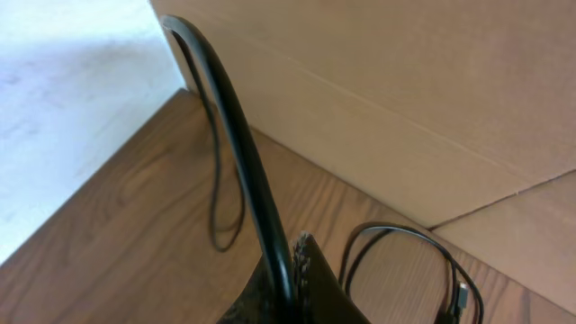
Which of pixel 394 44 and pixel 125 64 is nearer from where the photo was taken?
pixel 394 44

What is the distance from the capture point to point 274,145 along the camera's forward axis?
418 millimetres

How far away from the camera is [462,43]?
0.172m

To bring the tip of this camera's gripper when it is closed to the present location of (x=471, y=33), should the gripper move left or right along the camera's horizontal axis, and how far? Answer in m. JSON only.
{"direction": "right", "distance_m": 0.106}

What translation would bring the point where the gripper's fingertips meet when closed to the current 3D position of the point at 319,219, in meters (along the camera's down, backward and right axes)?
(0.040, -0.279, 0.045)

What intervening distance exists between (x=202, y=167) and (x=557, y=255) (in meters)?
0.397

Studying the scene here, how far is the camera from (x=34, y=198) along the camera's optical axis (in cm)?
33.0

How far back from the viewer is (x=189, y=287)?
33.4cm

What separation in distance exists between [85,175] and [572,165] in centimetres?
48.9

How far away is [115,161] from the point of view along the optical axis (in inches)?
15.68

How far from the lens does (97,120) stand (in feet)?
1.161

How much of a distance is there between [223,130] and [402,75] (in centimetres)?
27.8

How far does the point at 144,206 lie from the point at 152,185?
29 millimetres

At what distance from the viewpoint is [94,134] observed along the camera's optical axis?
0.360 m

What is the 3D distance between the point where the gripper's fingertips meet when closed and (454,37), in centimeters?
16.7

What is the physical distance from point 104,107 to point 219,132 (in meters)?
0.145

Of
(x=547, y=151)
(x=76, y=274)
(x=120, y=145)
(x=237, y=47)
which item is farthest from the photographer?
(x=120, y=145)

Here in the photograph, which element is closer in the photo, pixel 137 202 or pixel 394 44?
pixel 394 44

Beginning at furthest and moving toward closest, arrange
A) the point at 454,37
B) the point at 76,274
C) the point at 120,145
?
the point at 120,145 > the point at 76,274 > the point at 454,37

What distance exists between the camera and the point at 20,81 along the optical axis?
0.856 ft

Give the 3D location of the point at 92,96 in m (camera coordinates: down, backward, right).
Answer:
(-0.073, -0.331, -0.220)

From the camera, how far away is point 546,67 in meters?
0.158

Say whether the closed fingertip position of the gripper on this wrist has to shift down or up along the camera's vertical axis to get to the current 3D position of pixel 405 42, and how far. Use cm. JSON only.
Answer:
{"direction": "up", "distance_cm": 11.3}

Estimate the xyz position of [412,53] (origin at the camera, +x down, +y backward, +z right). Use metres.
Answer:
(-0.072, -0.195, 0.086)

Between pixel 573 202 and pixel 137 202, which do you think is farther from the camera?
pixel 137 202

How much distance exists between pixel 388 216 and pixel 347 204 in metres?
0.054

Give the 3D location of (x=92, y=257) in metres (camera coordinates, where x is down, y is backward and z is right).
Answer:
(0.116, -0.343, -0.229)
